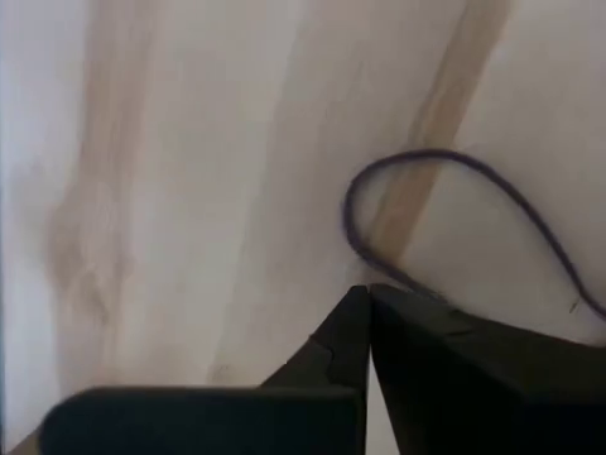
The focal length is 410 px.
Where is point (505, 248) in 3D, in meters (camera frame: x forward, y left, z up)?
(0.092, -0.047, -0.005)

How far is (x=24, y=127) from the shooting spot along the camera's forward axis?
142 millimetres

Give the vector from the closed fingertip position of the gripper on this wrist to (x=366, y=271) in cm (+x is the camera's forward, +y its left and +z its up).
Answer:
(0.0, 0.0, 0.7)

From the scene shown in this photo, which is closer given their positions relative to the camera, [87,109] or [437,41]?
[437,41]

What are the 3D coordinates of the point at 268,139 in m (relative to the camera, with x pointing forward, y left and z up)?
(0.109, 0.009, 0.023)

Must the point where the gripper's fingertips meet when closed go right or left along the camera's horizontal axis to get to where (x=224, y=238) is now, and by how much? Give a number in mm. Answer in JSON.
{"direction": "left", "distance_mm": 41}

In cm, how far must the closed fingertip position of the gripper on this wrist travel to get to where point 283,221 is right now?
3.1

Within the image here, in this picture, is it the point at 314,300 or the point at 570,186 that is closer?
the point at 570,186

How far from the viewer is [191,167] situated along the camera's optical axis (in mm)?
121

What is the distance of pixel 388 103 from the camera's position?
9.4cm

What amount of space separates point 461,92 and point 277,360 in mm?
92

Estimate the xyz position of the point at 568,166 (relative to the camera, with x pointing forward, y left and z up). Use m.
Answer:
(0.082, -0.056, 0.013)

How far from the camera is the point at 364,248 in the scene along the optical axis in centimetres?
10.7

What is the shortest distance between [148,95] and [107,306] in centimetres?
7.9

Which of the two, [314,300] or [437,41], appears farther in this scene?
[314,300]

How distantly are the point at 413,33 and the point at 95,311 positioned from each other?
143 mm

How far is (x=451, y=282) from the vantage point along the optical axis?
100 millimetres

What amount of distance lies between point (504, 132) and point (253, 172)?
2.52 inches

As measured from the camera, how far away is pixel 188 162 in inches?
4.76

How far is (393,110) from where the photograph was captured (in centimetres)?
9.4

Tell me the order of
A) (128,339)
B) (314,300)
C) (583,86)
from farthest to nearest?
1. (128,339)
2. (314,300)
3. (583,86)

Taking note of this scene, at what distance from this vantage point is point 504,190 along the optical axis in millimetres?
89

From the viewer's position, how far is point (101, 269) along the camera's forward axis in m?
0.148

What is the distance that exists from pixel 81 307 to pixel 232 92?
105 millimetres

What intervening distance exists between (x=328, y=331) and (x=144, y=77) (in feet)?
0.294

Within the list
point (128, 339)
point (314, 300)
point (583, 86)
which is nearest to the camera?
point (583, 86)

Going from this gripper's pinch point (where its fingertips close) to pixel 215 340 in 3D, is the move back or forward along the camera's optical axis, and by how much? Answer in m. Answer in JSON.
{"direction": "forward", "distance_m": 0.029}
